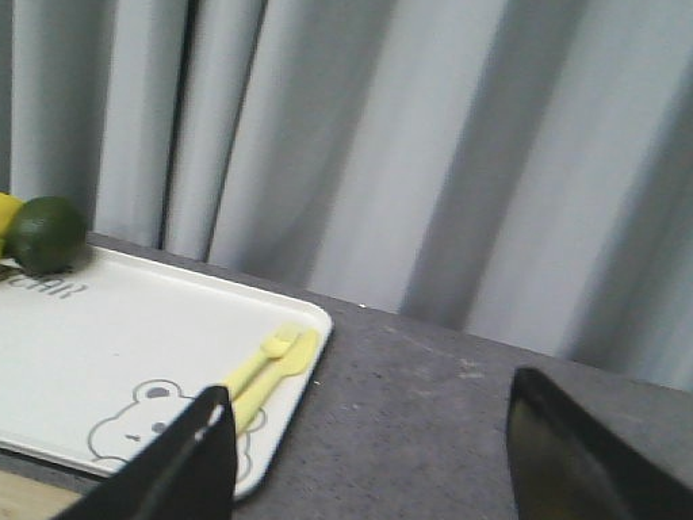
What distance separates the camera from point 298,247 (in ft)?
2.496

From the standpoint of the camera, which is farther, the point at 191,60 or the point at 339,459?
the point at 191,60

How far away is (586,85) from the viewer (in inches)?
24.42

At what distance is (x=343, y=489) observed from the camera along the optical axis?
0.471 metres

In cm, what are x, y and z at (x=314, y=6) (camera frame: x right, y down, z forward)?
(-2.9, -23.4, 61.2)

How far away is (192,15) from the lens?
25.29 inches

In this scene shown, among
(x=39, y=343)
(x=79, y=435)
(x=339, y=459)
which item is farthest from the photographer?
(x=39, y=343)

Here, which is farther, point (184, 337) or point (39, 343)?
point (184, 337)

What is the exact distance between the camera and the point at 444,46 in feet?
2.013

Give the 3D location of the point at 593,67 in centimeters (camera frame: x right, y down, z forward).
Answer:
(22.9, -17.9, 61.2)

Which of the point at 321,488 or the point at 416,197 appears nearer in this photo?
the point at 321,488

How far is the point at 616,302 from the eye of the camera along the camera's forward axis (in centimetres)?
68.3

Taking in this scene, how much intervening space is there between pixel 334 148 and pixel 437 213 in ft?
0.433

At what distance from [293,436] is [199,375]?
3.75 inches

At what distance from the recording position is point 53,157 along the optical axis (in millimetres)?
732

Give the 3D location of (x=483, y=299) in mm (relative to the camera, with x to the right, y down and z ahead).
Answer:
(153, 45, 741)

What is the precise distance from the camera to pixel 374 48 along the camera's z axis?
2.154 ft

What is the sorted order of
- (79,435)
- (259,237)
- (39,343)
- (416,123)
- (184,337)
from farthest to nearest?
(259,237) → (416,123) → (184,337) → (39,343) → (79,435)

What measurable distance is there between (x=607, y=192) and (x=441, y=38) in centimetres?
21.3

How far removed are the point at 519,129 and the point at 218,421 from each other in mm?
604

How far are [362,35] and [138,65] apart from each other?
21.6 cm

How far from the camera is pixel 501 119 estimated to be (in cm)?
63.8

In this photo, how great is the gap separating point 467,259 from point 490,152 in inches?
4.84
